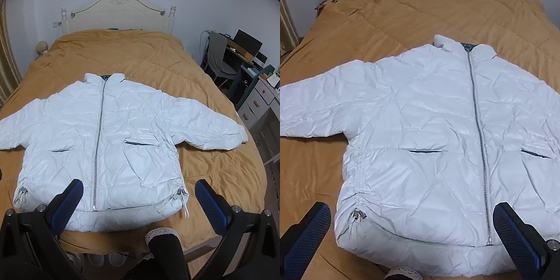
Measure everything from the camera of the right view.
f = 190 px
1. The padded zip-up jacket located at column 441, row 137 — depth, in centimetres? No need to be exact.
It's roughly 45 cm from the lens.
2. Distance from camera to the mustard-yellow quilted bedspread located at column 409, row 10: does it exceed 200 cm?
no
3. Depth estimate for the spot at column 535, row 136, please. Answer in centimetres. No need to be exact.
About 44 cm.
4. The spot at column 488, row 142: less than 23 cm from camera?
no
5. Seen from the camera, which is farther off, the spot at column 395, row 43 or the spot at column 333, row 185?
The farther one is the spot at column 395, row 43.
6. How far back from the lens is the spot at column 404, row 13, in centimetres? No need to be exact.
Its depth is about 86 cm.
7. If I'm looking through this camera, how far away is the spot at column 542, row 176, in centimetres? No need to be exact.
That's 36 cm.
